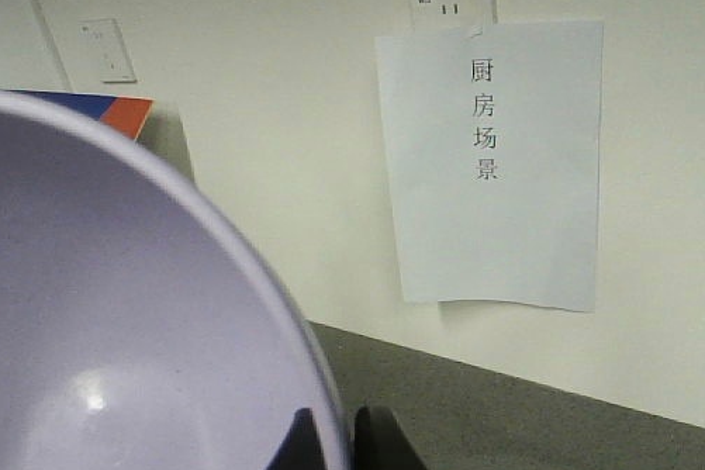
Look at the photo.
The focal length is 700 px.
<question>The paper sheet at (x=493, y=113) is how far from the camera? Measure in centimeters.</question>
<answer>67.8</answer>
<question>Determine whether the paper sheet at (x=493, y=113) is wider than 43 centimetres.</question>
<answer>No.</answer>
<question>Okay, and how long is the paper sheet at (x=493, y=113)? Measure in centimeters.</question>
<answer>28.6</answer>
